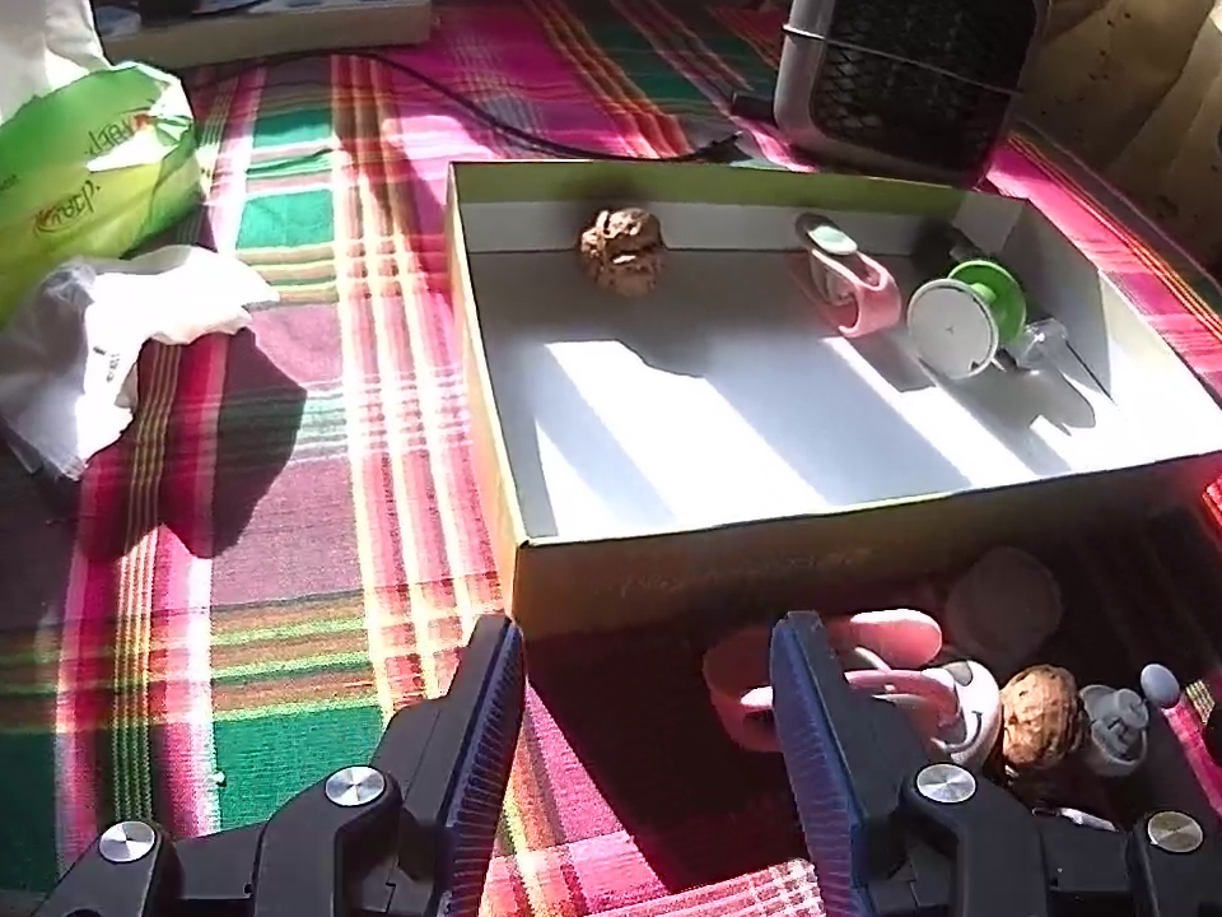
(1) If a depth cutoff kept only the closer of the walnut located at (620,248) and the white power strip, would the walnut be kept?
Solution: yes
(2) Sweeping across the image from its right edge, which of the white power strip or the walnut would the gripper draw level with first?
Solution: the walnut
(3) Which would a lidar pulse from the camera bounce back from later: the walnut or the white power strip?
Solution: the white power strip
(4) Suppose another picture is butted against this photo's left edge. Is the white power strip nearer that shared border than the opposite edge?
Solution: yes
